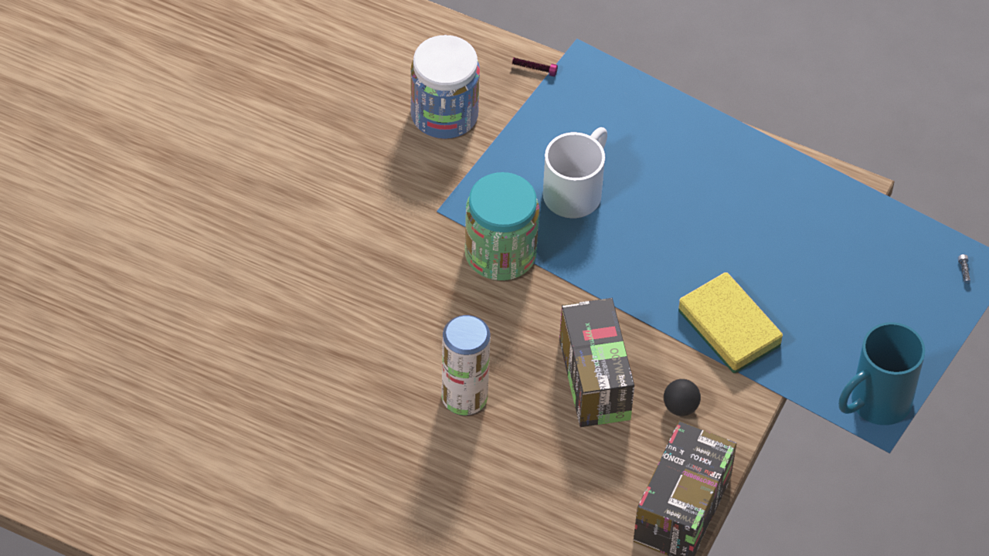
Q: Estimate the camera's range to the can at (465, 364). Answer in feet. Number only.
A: 11.4
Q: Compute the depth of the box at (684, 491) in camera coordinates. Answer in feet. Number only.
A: 11.2
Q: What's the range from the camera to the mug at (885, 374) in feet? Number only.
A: 11.4
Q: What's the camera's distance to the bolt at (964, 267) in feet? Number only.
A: 12.1
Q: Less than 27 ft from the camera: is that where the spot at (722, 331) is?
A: yes
